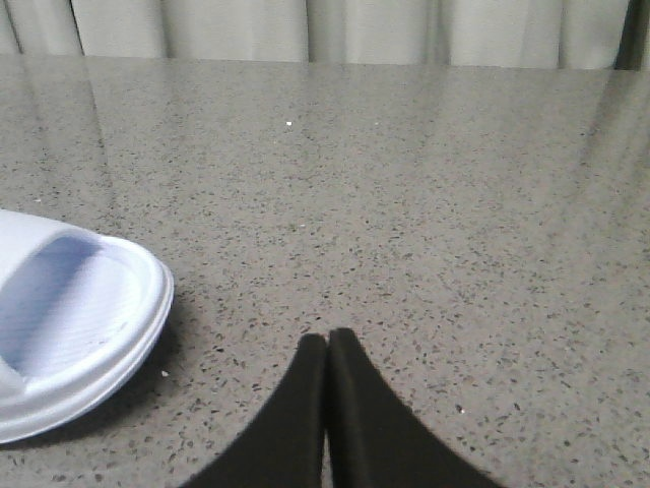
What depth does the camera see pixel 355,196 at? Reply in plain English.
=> The depth of pixel 355,196 is 307 millimetres.
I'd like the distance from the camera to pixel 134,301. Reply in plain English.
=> Seen from the camera, pixel 134,301 lies at a depth of 193 millimetres.
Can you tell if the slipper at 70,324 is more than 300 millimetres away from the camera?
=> No.
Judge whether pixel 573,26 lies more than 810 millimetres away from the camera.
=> No.
